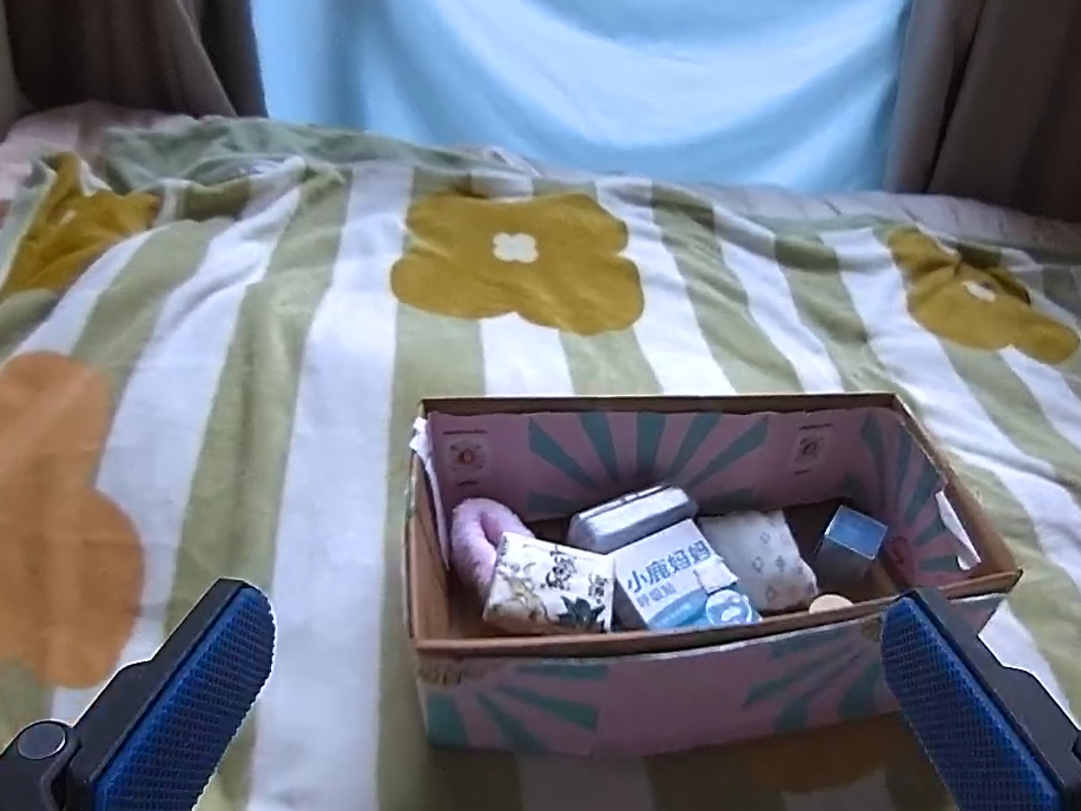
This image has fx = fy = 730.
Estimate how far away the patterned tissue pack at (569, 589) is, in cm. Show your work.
True span ≈ 6.2 cm
Edges: (491, 581), (612, 594)
Span in the image = √((612 − 491)² + (594 − 581)²) = 122 px
Depth = focal length × true span / span in the image = 730 × 6.2 / 122 = 37.1 cm
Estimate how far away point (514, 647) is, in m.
0.29
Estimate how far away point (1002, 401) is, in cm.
64.1
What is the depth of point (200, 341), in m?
0.50
